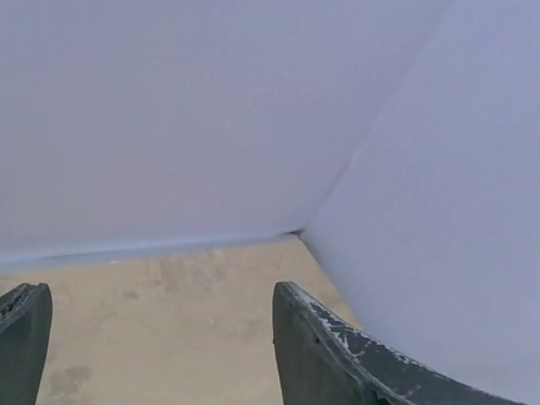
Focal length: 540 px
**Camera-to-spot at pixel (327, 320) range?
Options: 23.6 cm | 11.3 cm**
11.3 cm

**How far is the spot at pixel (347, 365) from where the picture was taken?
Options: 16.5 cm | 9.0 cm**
9.0 cm

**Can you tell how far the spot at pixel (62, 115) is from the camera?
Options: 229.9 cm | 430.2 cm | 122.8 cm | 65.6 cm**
65.6 cm

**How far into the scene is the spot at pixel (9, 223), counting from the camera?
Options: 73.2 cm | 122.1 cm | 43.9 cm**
73.2 cm

